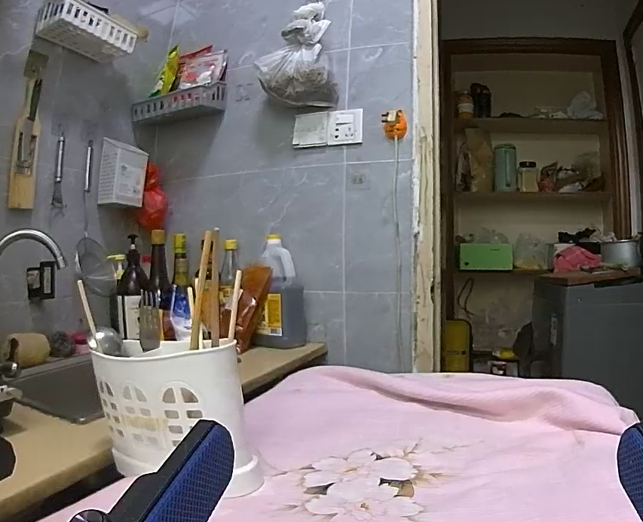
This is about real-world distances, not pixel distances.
direct distance the spot at x=271, y=499–the spot at x=368, y=212 - 0.8 m
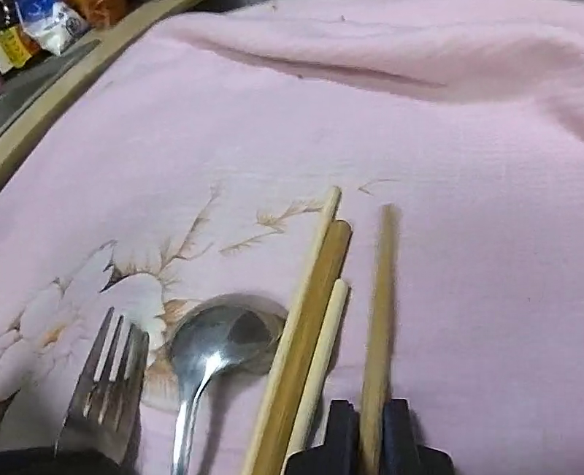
direct distance the spot at x=512, y=15–the spot at x=369, y=330 - 0.2 m
